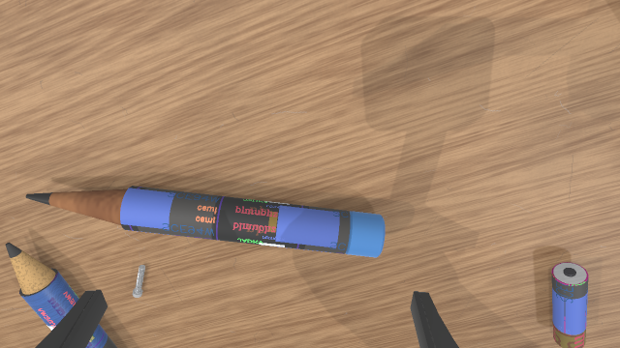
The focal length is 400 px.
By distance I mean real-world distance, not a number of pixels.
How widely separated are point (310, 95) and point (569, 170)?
0.111m

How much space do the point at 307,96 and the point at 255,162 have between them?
36 mm

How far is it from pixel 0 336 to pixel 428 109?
0.866ft

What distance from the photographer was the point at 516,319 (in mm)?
214

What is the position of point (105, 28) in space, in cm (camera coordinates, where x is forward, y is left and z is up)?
(13.8, 7.1, 5.0)

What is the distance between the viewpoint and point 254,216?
6.36 inches

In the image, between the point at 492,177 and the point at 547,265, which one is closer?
the point at 492,177

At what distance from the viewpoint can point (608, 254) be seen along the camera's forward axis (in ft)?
0.618

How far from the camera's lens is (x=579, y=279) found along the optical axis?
0.593ft

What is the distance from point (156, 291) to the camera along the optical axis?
20.7 cm

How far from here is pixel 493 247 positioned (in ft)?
0.615

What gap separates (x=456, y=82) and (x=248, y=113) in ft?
0.257

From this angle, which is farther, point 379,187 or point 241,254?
point 241,254

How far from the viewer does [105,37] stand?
140 millimetres

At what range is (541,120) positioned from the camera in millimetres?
153

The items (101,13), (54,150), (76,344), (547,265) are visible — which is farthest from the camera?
(547,265)

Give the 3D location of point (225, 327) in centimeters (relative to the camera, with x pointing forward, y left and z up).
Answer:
(22.2, 4.7, -8.5)
